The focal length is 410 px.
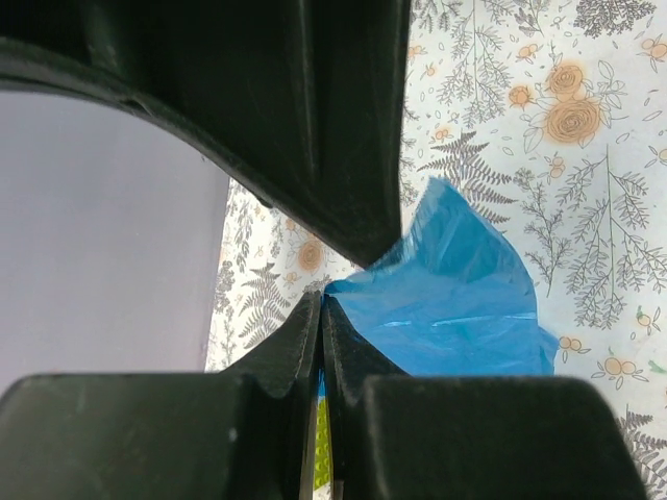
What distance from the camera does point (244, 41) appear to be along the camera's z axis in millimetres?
90

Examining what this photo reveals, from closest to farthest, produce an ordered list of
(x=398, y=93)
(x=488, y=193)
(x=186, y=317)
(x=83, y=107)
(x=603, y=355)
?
(x=398, y=93) < (x=603, y=355) < (x=488, y=193) < (x=83, y=107) < (x=186, y=317)

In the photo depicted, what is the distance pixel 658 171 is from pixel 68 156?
0.596m

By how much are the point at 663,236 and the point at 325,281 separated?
328mm

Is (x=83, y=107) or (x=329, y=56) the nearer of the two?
(x=329, y=56)

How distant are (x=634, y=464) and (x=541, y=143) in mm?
407

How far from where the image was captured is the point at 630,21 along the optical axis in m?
0.348

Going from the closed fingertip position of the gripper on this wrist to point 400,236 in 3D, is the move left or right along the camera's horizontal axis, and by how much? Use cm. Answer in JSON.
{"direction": "right", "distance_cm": 2.3}

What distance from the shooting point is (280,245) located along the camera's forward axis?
1.831ft

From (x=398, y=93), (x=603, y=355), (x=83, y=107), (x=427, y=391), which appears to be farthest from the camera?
(x=83, y=107)

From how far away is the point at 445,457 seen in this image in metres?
0.030

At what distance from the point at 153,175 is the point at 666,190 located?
0.568 m

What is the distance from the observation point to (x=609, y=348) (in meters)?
0.325

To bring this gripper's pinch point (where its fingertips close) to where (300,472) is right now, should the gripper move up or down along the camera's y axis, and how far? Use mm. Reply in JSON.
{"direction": "down", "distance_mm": 18}

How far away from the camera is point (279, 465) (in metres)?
0.052

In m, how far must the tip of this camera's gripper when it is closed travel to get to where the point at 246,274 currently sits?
0.456

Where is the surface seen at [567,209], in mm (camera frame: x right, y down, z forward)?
(213, -39, 357)

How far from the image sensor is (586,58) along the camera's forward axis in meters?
0.364

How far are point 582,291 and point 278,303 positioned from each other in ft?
1.139

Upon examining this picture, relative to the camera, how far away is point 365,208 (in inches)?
4.42

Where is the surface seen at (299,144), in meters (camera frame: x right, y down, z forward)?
(-0.006, -0.027, 0.101)

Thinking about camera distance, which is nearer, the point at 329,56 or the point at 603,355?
the point at 329,56

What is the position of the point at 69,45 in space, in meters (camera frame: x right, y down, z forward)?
(-0.049, -0.040, 0.077)

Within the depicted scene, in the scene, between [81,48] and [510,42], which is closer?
[81,48]

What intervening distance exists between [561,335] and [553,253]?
2.81 inches

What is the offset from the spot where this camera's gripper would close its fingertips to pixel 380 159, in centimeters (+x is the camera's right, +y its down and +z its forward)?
(1.6, -4.3, -4.0)

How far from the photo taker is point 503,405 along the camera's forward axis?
32mm
